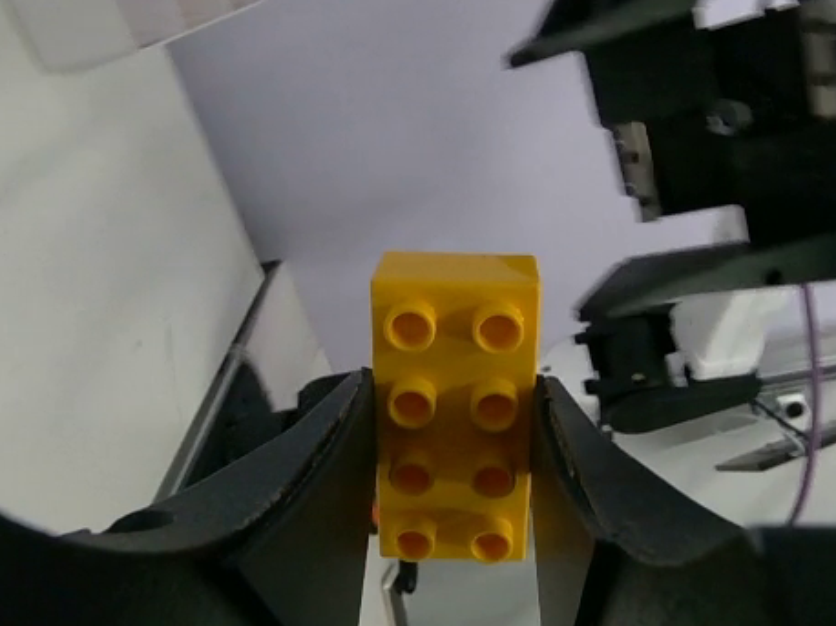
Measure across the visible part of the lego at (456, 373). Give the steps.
Real size ≈ 6.4 cm
Edges: (456, 254), (456, 559)
Size in the image = 559 - 254 = 305 px
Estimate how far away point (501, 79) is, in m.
0.766
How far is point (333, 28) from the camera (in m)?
0.734
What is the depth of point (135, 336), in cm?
55.5
